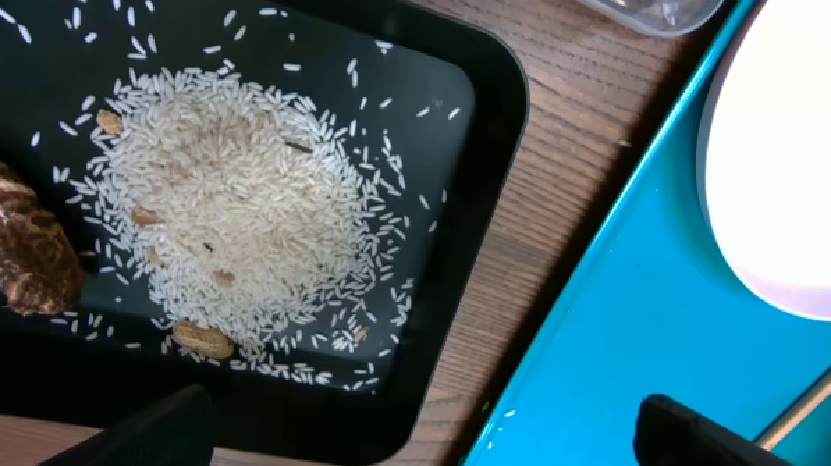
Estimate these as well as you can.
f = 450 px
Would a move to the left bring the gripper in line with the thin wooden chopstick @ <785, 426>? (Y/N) N
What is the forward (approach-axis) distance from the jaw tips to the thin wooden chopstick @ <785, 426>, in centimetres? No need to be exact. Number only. 13
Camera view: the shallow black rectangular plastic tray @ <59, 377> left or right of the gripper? left
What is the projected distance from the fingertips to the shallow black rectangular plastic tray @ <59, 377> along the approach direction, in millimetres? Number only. 83
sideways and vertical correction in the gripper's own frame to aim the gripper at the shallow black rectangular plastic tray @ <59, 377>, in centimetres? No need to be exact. left: 16, then down: 7
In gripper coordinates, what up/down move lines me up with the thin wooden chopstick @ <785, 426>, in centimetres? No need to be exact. down: 14
